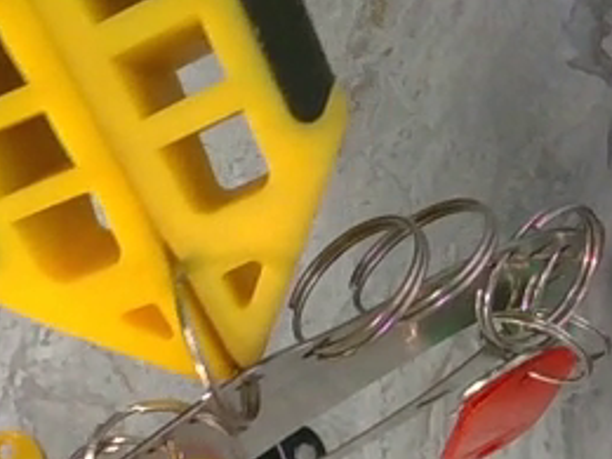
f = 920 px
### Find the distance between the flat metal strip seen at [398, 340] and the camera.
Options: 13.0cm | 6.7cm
13.0cm

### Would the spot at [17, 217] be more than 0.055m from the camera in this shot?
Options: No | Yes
Yes

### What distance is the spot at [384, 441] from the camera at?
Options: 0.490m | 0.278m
0.278m

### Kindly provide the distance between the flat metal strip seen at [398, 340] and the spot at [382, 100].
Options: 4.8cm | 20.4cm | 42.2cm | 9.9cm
20.4cm

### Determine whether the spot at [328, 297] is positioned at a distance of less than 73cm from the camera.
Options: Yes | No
Yes

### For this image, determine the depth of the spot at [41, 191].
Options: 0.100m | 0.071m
0.100m

